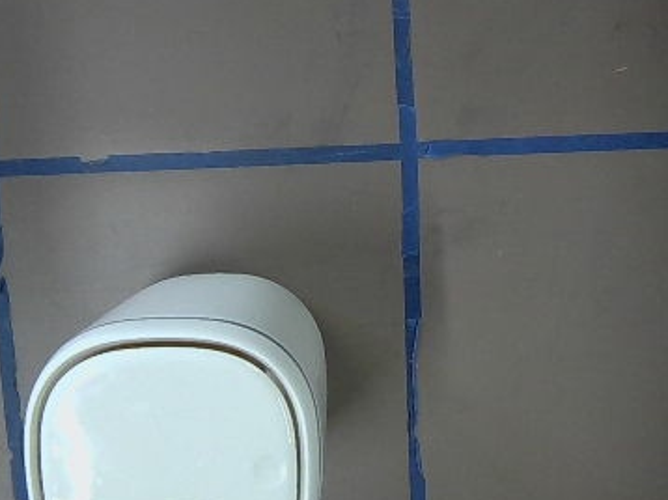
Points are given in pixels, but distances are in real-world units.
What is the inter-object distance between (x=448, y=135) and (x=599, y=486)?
238mm

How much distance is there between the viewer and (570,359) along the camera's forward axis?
519 millimetres

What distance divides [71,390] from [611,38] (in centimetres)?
33.8

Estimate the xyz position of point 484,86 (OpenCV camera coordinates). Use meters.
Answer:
(0.086, -0.094, 0.489)

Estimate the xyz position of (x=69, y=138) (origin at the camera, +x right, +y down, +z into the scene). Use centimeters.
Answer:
(-15.1, -6.4, 50.9)

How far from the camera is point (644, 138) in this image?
1.607 feet

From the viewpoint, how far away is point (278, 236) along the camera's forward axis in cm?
51.4

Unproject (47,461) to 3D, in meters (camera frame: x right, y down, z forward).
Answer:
(-0.126, 0.094, 0.401)

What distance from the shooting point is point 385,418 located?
53.3cm

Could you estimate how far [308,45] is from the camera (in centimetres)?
49.0

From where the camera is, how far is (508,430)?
20.89 inches

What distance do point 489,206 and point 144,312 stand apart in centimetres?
20.8

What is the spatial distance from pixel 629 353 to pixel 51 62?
0.378 metres

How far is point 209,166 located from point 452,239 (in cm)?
14.7

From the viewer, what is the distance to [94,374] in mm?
388

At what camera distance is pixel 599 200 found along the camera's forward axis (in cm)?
49.9

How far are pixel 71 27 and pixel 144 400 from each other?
8.94 inches

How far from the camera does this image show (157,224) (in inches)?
20.36
